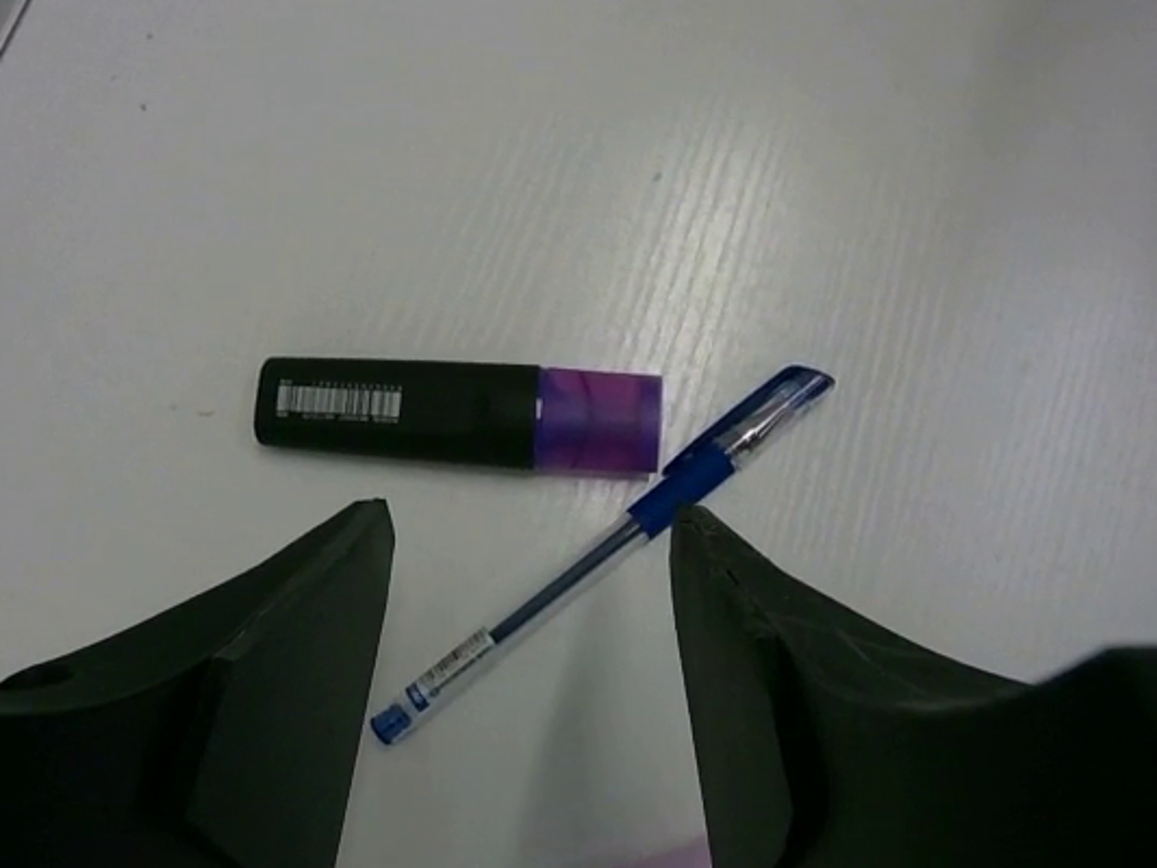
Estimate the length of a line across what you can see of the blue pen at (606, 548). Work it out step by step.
Real size: about 14.9 cm
Edges: (381, 742), (815, 370)
Size in pixels = sqrt((815 - 381)^2 + (742 - 370)^2) = 572 px
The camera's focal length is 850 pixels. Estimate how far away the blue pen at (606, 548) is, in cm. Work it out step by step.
Distance from the camera = focal length * real size / size in pixels = 850 * 14.9 / 572 = 22.1 cm
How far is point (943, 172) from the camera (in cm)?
24.7
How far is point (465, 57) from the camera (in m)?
0.251
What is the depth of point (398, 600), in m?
0.222
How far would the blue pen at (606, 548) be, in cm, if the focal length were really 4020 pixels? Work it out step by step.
Distance from the camera = focal length * real size / size in pixels = 4020 * 14.9 / 572 = 104.7 cm
